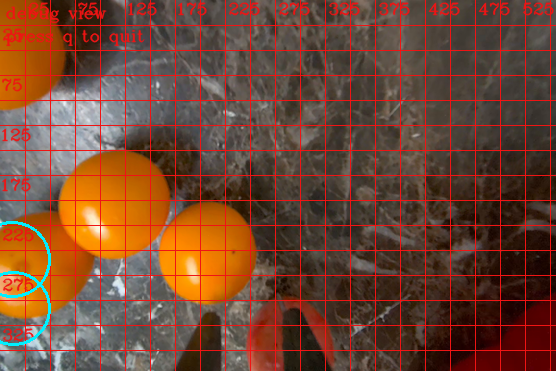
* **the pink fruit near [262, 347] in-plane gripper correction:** 0.4 centimeters to the right, 1.8 centimeters down
